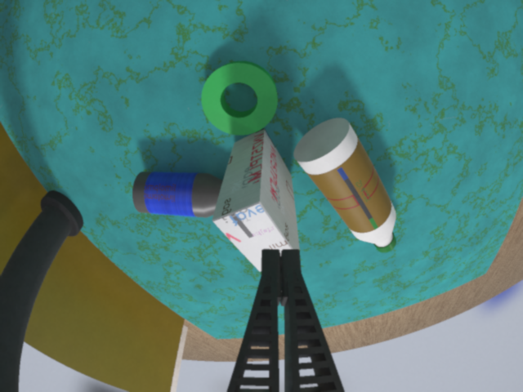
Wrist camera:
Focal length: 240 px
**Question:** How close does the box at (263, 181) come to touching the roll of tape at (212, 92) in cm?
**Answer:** 0.6

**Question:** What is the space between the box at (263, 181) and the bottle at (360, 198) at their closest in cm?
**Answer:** 1.7

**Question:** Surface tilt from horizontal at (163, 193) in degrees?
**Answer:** 37

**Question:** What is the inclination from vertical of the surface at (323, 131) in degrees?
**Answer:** 0

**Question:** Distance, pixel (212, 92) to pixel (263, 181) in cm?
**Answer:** 9.4

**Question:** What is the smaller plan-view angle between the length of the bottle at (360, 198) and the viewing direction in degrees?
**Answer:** 42

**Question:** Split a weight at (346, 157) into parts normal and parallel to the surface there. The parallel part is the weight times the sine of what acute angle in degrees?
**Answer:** 24

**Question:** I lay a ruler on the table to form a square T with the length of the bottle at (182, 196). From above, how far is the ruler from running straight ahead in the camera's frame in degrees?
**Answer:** 2

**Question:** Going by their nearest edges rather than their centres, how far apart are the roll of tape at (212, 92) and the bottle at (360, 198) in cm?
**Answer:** 3.6

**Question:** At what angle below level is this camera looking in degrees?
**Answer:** 52

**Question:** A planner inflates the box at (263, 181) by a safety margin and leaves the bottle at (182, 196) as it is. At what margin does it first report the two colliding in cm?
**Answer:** 1.1

